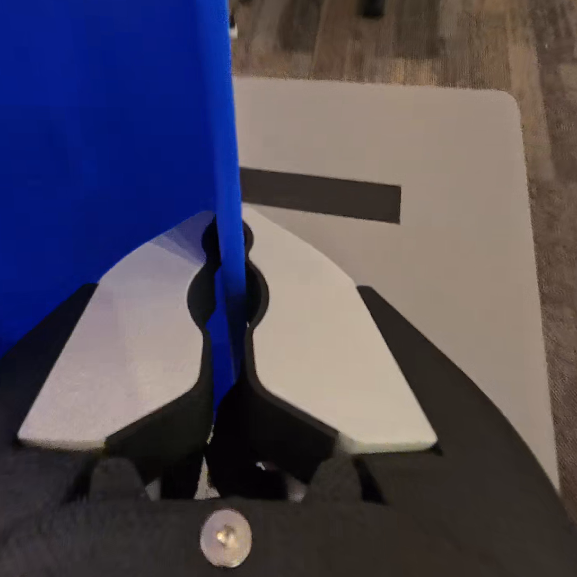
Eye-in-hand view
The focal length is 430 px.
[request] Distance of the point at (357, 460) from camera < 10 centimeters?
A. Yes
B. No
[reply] A
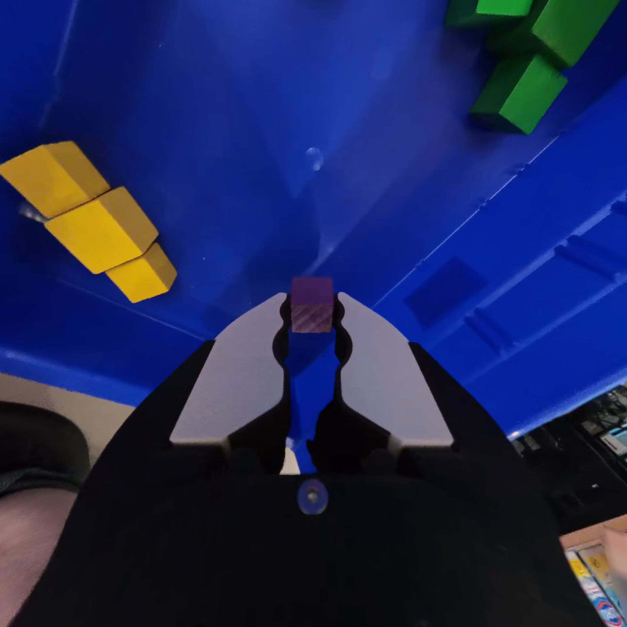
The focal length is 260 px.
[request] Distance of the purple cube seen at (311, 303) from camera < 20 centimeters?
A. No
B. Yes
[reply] B
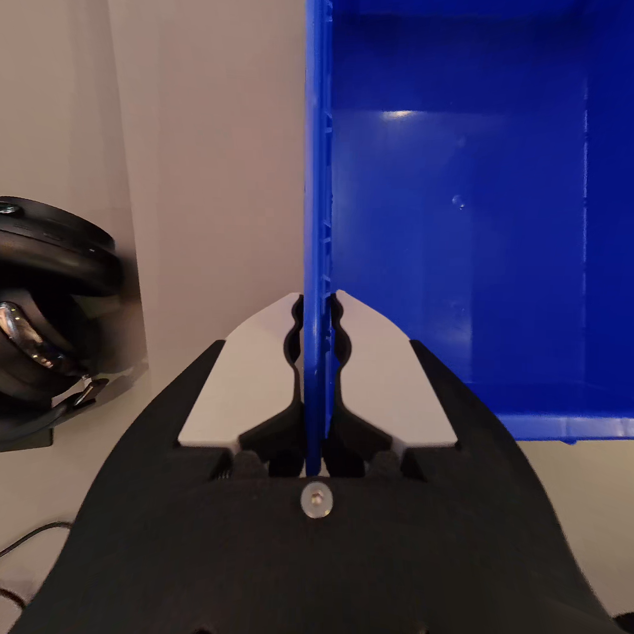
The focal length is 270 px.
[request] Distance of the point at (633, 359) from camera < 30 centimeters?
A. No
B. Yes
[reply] B
